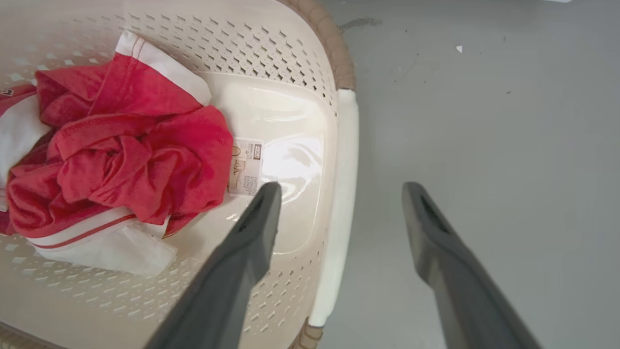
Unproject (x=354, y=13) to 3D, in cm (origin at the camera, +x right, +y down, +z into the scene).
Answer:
(4.4, -15.9, 30.0)

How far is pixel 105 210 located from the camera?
0.28m

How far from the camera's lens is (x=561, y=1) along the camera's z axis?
25.3 centimetres

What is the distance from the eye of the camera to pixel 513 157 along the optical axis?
274 mm

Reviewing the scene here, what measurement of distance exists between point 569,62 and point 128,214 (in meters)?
0.43

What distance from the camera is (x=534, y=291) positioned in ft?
0.91

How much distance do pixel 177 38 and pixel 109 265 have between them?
0.21m

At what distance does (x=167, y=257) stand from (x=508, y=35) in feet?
1.28

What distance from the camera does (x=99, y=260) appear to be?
0.28 m

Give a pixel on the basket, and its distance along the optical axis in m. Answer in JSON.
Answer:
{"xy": [250, 47], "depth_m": 0.262}

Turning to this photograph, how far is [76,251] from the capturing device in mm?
274

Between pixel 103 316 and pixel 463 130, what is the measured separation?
35.0 cm

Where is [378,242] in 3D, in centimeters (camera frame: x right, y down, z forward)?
(6.9, 6.8, 30.5)

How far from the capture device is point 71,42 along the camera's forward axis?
0.29 metres

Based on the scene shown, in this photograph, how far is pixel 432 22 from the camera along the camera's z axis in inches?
11.21
